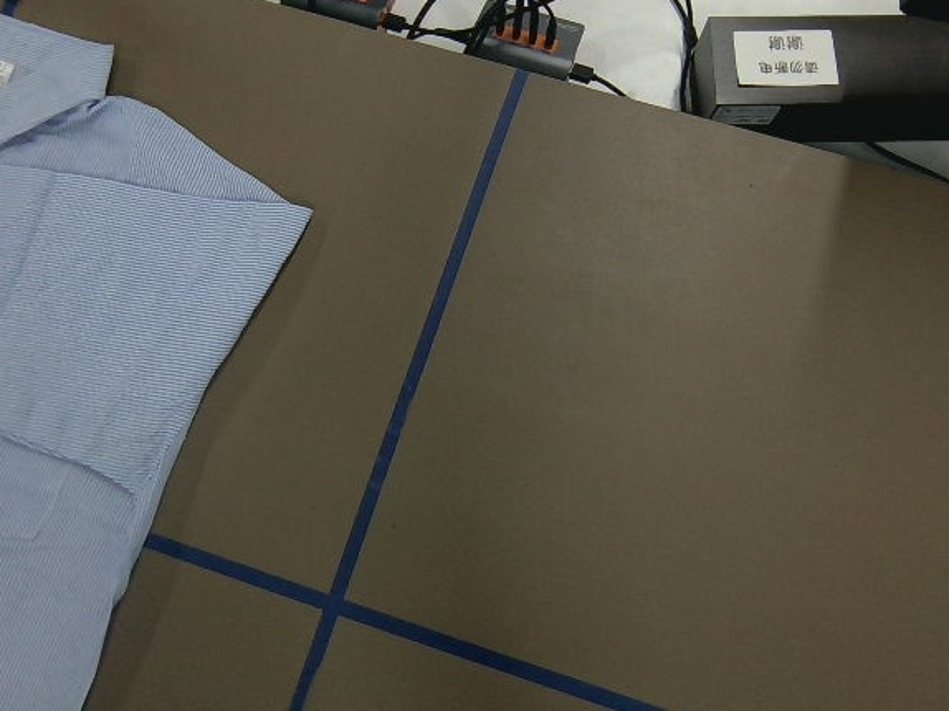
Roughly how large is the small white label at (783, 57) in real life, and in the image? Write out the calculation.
Real span ≈ 8.0 cm
Edge pixels: (736, 57), (835, 57)
Apparent span = 835 - 736 = 99 px
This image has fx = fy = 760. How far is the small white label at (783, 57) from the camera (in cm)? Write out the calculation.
Distance from the camera = focal length · real span / apparent span = 760 · 8.0 / 99 = 61.4 cm
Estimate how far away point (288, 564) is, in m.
0.492
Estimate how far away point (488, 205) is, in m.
0.551
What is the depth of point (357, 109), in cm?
57.2
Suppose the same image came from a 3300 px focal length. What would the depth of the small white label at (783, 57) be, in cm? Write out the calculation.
Distance from the camera = focal length · real span / apparent span = 3300 · 8.0 / 99 = 266.7 cm
